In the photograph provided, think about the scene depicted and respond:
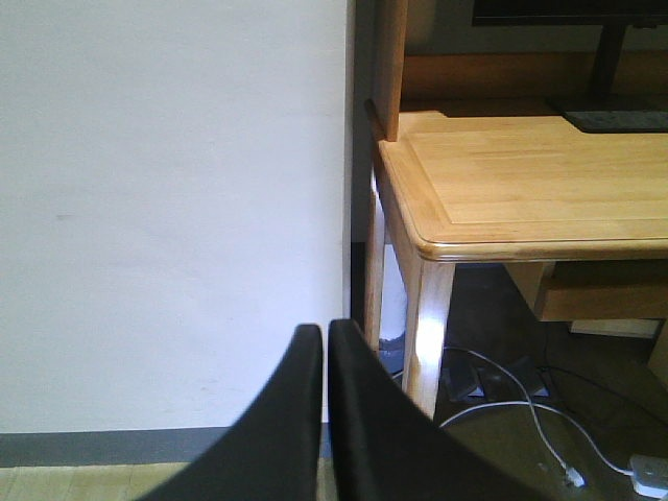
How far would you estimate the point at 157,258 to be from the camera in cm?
87.7

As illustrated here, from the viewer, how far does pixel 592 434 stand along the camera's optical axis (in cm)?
120.6

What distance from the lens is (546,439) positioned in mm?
1194

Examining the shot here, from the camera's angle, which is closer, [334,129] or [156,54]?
[156,54]

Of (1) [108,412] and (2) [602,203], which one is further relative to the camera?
(1) [108,412]

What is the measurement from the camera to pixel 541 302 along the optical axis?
59.1cm

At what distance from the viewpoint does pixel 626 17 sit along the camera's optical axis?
2.662ft

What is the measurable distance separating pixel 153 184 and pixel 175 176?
3.7cm

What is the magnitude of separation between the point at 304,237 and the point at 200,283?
0.666 ft

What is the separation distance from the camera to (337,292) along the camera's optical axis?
923mm

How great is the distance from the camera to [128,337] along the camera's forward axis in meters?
0.965

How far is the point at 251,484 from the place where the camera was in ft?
0.200

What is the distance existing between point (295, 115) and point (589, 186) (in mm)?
401

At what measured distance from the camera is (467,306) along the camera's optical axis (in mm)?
1592

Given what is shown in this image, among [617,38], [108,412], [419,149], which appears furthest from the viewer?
[108,412]

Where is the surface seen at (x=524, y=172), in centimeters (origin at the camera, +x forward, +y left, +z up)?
(67.6, -26.1, 7.4)

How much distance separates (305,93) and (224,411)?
679 millimetres

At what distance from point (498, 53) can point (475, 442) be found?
84.2 cm

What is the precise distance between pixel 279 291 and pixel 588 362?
3.115 ft

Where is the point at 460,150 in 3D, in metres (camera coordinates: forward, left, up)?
(0.747, -0.198, 0.113)

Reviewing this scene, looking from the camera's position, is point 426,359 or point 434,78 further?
point 434,78

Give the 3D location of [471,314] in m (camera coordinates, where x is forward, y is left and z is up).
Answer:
(1.564, -0.445, -0.256)

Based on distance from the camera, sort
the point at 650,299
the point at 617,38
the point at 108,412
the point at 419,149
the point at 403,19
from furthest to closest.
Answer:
the point at 108,412, the point at 617,38, the point at 419,149, the point at 403,19, the point at 650,299
